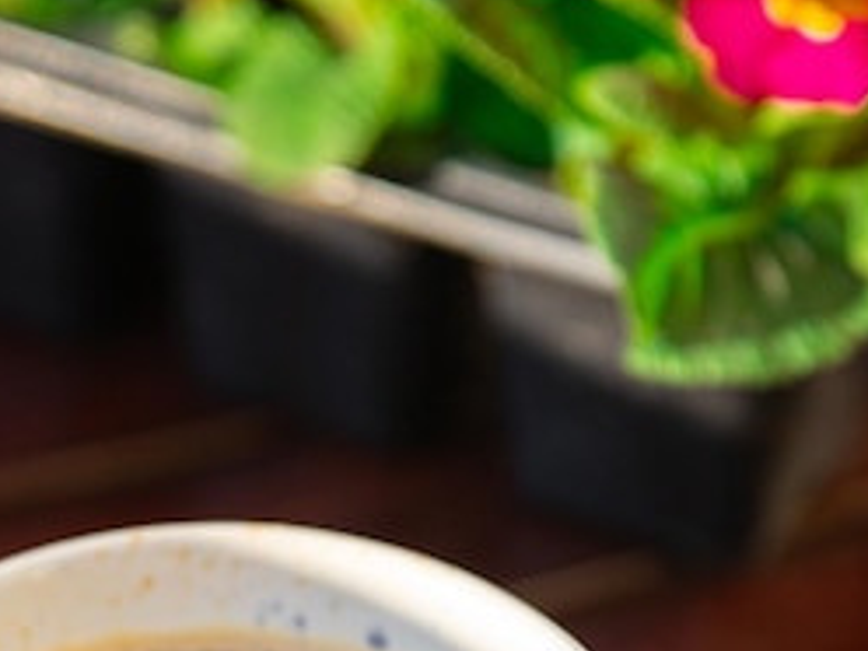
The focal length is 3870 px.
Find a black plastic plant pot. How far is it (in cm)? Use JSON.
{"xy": [659, 428], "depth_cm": 57.3}
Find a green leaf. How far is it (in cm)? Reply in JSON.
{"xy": [733, 288], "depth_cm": 54.4}
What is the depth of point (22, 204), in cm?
62.9
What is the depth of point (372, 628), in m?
0.470
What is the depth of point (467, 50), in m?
0.560
